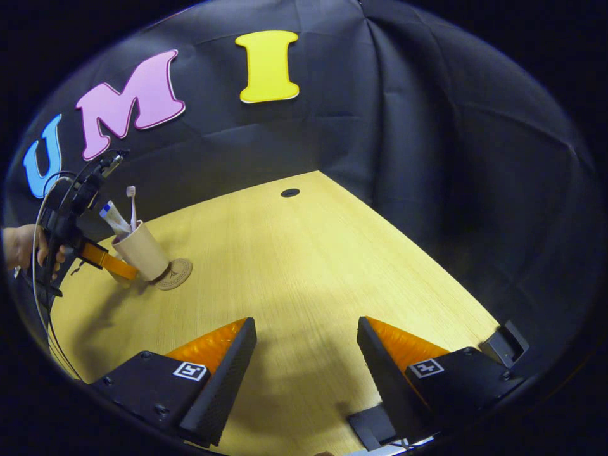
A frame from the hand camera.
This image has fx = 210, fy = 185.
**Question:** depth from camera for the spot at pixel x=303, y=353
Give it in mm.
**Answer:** 187 mm

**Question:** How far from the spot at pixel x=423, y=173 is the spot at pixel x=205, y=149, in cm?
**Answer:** 63 cm

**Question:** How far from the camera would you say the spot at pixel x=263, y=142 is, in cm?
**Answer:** 56 cm

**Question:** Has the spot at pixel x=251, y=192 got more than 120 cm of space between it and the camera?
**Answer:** no

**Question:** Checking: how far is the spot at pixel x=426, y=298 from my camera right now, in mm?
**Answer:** 210 mm

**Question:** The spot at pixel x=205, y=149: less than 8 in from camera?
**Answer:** no

